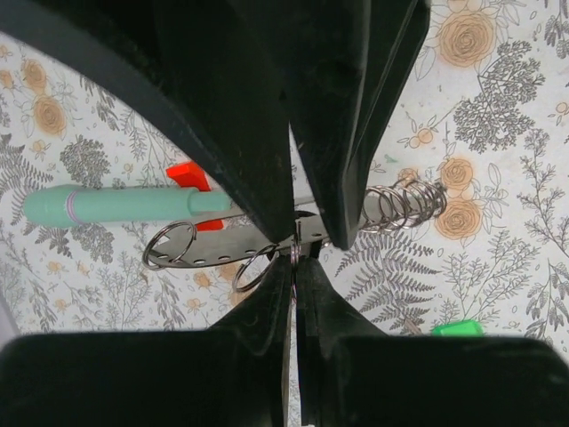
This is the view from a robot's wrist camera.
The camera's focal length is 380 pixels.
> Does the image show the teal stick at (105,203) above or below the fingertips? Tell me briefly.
The teal stick at (105,203) appears above the fingertips in the image.
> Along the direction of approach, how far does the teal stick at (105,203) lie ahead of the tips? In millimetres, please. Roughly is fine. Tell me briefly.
177 millimetres from the fingertips.
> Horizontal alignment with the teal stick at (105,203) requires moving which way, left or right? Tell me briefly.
Left, judging by the image.
